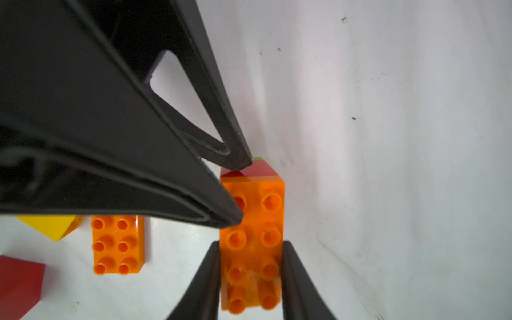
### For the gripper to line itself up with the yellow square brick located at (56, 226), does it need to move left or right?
Left.

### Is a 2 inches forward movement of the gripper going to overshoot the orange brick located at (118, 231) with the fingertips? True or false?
True.

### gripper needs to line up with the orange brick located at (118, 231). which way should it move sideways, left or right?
Left.

